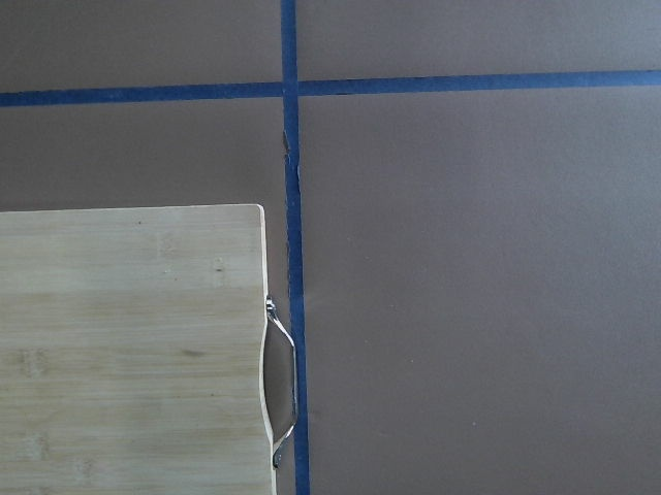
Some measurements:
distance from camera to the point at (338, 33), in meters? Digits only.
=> 0.328
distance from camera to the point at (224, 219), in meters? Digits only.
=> 0.318
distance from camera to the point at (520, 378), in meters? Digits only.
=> 0.336
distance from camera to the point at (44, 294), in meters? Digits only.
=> 0.318
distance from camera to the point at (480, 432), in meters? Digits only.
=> 0.337
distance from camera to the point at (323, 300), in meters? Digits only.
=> 0.334
